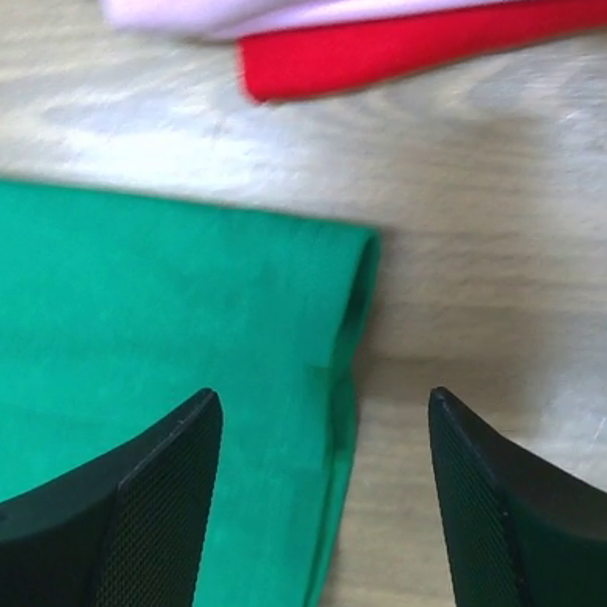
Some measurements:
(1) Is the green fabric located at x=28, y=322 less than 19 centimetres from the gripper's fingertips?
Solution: Yes.
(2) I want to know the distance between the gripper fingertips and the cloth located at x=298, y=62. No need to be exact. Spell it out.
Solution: Nine centimetres.
